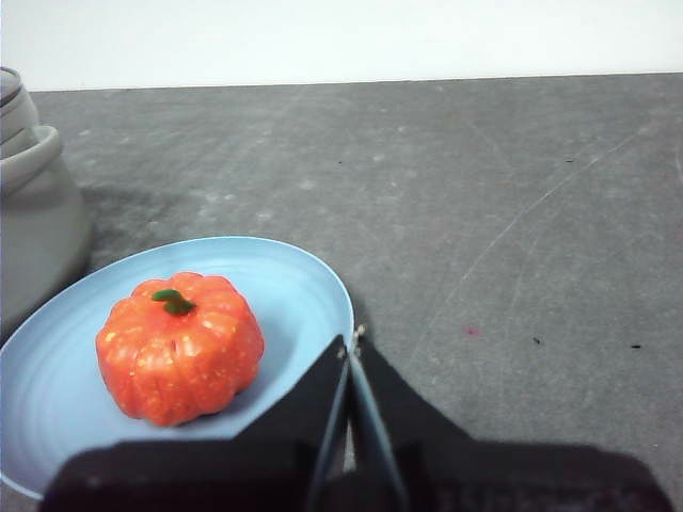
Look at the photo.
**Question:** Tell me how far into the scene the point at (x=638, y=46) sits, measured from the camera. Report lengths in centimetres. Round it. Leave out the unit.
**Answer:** 65

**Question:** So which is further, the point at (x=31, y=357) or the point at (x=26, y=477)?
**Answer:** point at (x=31, y=357)

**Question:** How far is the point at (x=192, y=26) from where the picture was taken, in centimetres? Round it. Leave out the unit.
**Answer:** 74

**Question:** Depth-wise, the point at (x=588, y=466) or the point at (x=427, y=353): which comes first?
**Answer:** point at (x=588, y=466)

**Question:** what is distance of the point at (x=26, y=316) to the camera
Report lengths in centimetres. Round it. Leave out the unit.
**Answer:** 30

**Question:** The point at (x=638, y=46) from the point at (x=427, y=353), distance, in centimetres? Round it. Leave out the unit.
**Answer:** 61

